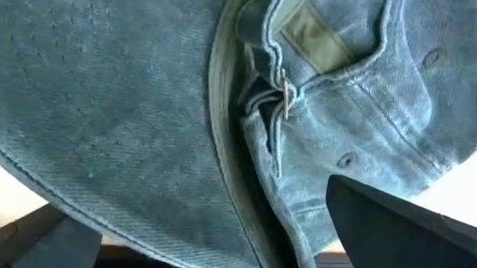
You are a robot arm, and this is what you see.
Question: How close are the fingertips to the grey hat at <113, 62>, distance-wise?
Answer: 5.5 cm, roughly.

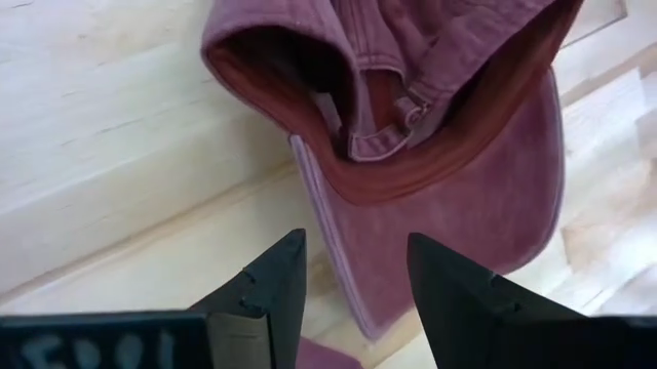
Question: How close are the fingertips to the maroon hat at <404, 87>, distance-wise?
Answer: 12.6 cm, roughly.

